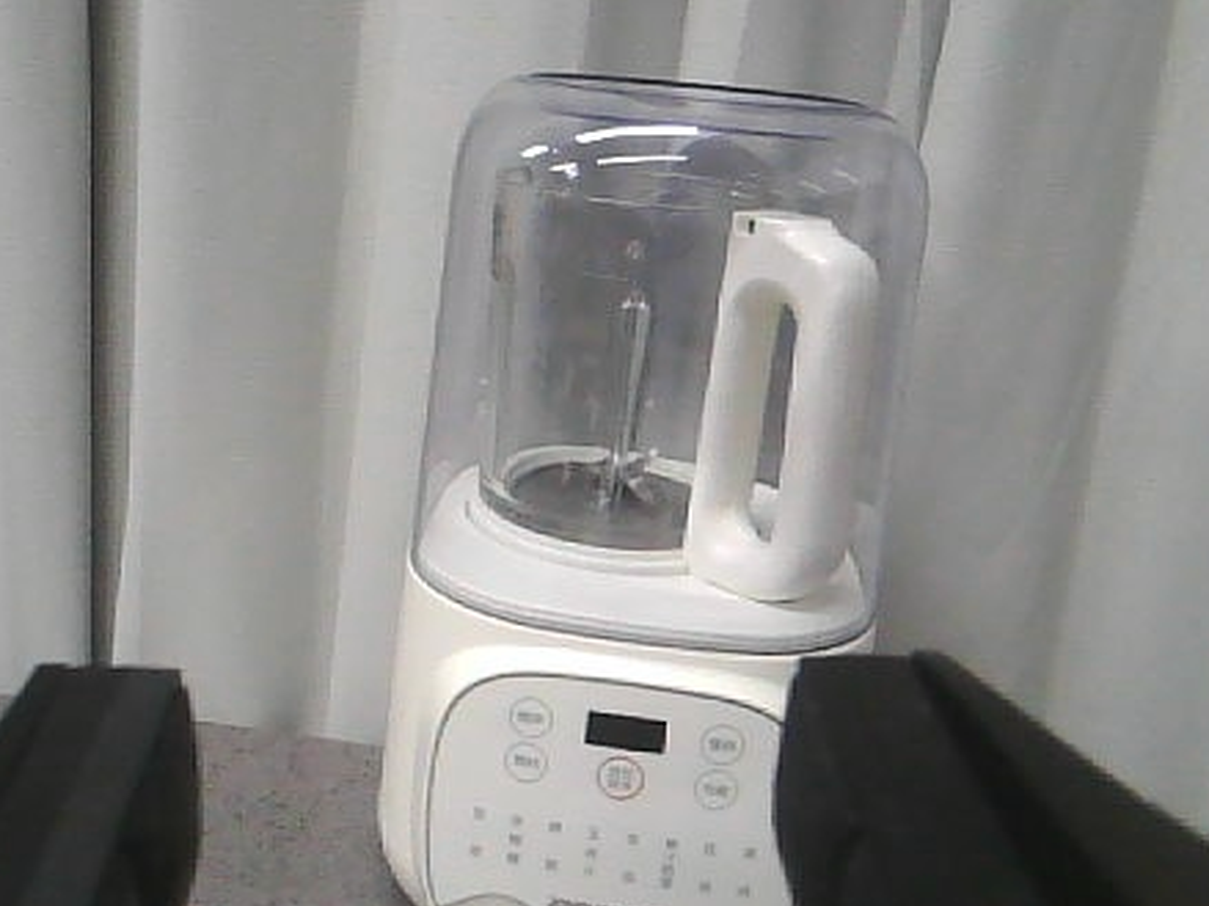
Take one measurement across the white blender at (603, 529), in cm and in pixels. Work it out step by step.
True span ≈ 19.7 cm
Edges: (420, 507), (876, 564)
Apparent span = √((876 − 420)² + (564 − 507)²) = 460 px
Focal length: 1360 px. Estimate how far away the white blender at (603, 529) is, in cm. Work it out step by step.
Depth = focal length × true span / apparent span = 1360 × 19.7 / 460 = 58.2 cm
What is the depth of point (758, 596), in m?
0.546
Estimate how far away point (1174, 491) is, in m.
0.686
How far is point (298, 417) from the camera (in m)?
0.732
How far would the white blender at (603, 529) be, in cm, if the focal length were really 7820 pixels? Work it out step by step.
Depth = focal length × true span / apparent span = 7820 × 19.7 / 460 = 334.9 cm
